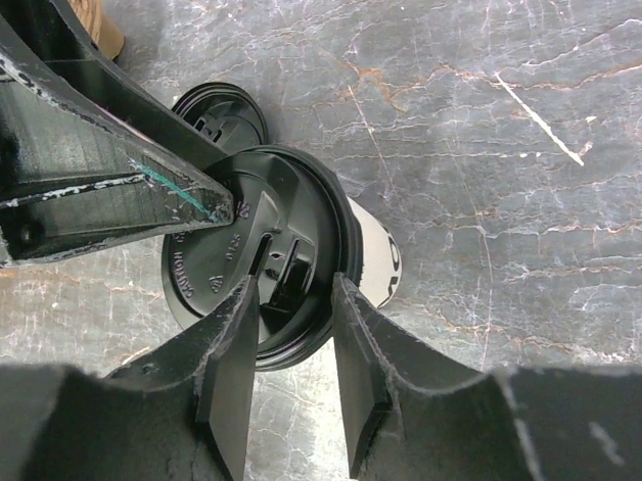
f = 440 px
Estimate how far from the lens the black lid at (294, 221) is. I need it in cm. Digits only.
16.0

